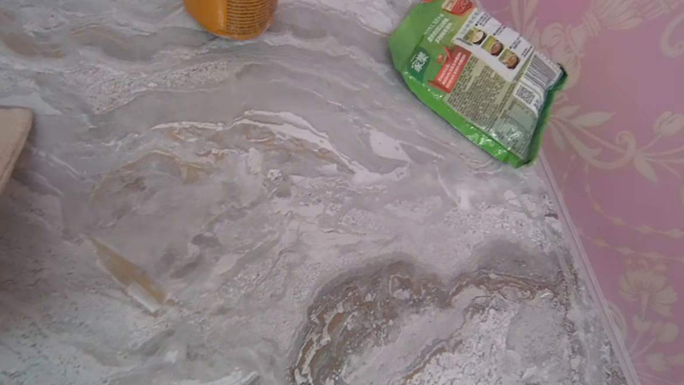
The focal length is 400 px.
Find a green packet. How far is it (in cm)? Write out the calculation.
Position in the image: (467, 64)
Edges: (407, 16), (543, 126)
Apparent span = √((543 − 407)² + (126 − 16)²) = 175 px
Actual span ≈ 14.5 cm
Distance = focal length × actual span ÷ apparent span = 400 × 14.5 ÷ 175 = 33.1 cm
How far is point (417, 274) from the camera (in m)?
0.274
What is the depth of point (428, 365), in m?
0.256
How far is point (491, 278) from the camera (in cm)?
29.3
